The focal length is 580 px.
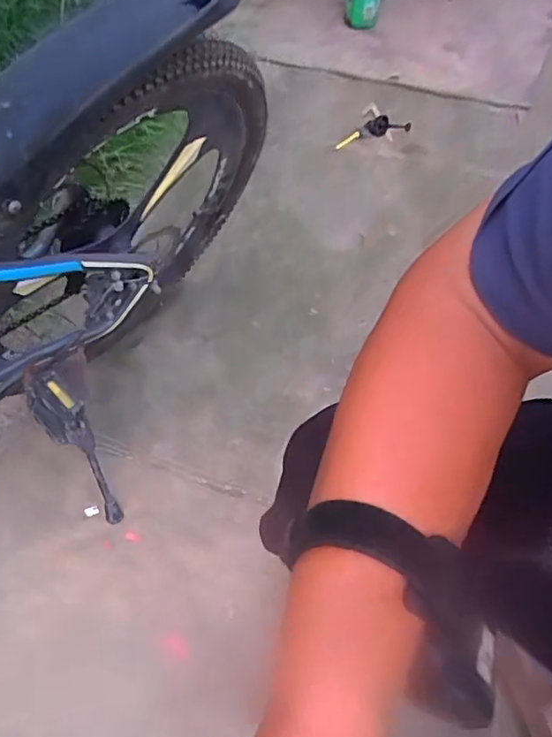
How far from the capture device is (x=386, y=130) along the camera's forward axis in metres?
1.348

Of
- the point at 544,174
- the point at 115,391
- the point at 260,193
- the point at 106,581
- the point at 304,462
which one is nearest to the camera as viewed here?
the point at 544,174

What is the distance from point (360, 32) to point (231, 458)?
121.7cm

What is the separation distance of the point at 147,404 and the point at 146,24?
53.8cm

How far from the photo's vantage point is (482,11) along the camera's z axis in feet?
5.505

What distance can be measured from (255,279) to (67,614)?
671 millimetres

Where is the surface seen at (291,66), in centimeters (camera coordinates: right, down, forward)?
(2.6, -70.5, 148.0)

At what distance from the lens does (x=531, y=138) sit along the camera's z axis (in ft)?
4.386

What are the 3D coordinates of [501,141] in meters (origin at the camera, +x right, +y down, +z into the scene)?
(0.458, -0.460, 1.331)

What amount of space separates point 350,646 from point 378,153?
1238mm

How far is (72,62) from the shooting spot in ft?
1.597

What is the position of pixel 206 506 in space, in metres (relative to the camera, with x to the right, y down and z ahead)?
(-0.102, 0.202, 0.822)

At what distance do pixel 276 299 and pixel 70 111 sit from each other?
0.631 meters

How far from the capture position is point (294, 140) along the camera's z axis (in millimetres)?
1335

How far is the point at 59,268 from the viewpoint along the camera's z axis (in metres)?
0.590

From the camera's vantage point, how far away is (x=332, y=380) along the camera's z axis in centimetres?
95.8

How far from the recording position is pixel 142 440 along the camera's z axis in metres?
0.877

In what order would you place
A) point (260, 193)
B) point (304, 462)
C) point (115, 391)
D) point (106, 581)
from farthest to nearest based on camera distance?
1. point (260, 193)
2. point (115, 391)
3. point (106, 581)
4. point (304, 462)

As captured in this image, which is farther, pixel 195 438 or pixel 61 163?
pixel 195 438

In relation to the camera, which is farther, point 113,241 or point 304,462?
point 113,241

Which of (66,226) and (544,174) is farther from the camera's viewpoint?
(66,226)

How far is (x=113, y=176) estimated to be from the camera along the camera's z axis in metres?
1.125

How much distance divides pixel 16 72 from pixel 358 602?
464mm
